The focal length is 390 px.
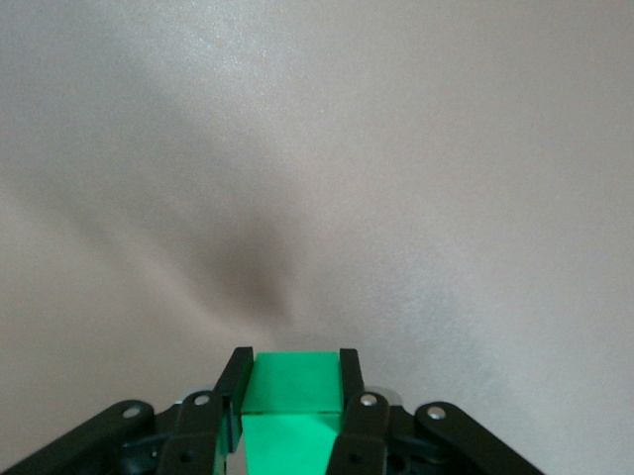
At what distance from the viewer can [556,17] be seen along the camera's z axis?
189 mm

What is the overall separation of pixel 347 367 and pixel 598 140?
18.3cm

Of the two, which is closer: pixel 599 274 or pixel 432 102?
pixel 432 102

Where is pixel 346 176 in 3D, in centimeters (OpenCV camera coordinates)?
(1.4, -3.4, 20.1)

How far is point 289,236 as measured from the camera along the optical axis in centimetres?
20.7

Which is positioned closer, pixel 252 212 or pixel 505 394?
pixel 252 212

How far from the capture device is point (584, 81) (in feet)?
0.643

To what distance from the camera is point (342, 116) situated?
194 mm

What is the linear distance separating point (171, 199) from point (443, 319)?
6.50 inches

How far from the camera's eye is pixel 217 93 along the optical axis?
0.621 ft

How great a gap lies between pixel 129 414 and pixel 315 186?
5.23 inches

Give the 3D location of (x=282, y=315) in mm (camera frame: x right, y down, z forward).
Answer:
(-21, 42, 218)

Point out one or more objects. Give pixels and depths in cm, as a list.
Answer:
- green cube (291, 397): 13.6 cm

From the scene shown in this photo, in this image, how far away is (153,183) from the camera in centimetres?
19.8

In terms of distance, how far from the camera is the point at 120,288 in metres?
0.210

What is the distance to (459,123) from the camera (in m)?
0.198

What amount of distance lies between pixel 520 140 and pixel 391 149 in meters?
0.069
